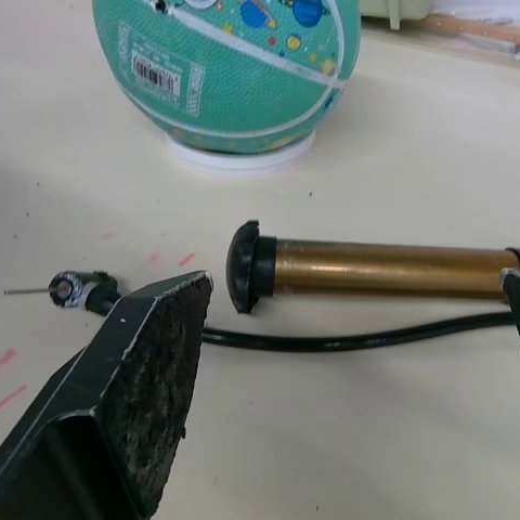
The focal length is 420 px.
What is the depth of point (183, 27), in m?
0.222
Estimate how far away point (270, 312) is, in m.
0.234
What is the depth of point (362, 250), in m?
0.224
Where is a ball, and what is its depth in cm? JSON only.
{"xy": [235, 76], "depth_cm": 23.8}
